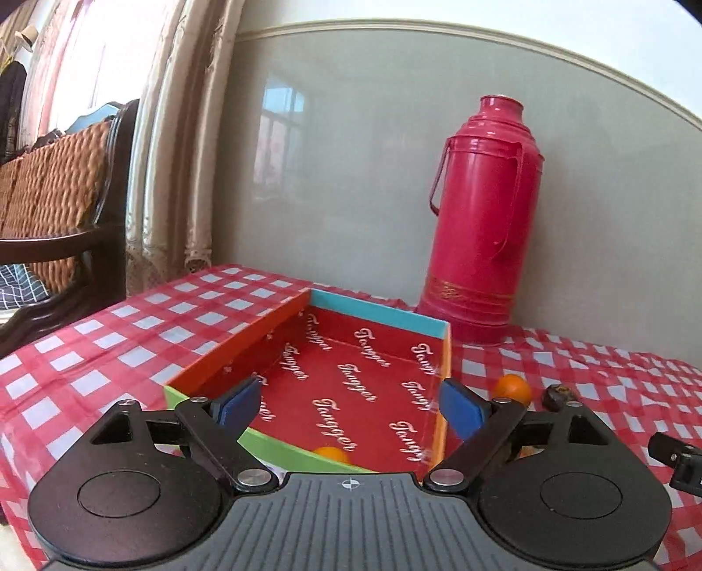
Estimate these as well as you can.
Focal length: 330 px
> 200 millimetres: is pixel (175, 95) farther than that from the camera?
Yes
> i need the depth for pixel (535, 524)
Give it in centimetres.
~4.2 centimetres
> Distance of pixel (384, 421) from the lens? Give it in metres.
~0.269 metres
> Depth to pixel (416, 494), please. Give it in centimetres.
~5.6 centimetres
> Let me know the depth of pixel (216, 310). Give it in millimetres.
~431 millimetres
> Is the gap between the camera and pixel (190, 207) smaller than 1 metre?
Yes
